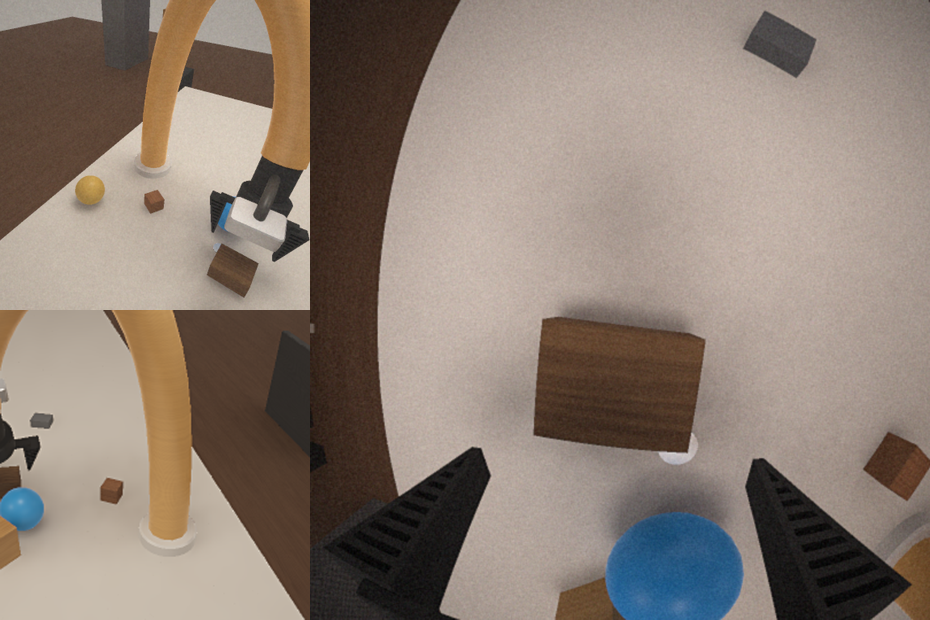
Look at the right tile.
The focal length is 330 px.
What is the depth value of the cube near column 898, row 465 (millimeters)?
Answer:
129
Compare the depth of the block near column 616, row 385 and the spot at pixel column 650, row 500. Which is farther?
Answer:
spot at pixel column 650, row 500
Along the viewing direction, how far away is the spot at pixel column 929, row 436 (millimeters)?
Answer:
154
Please report the distance between the lens and the ball near column 674, row 570. Use millimeters.
Answer:
101
Of the spot at pixel column 547, row 405 and the spot at pixel column 637, row 308, which one is farther from the camera?
Answer:
spot at pixel column 637, row 308
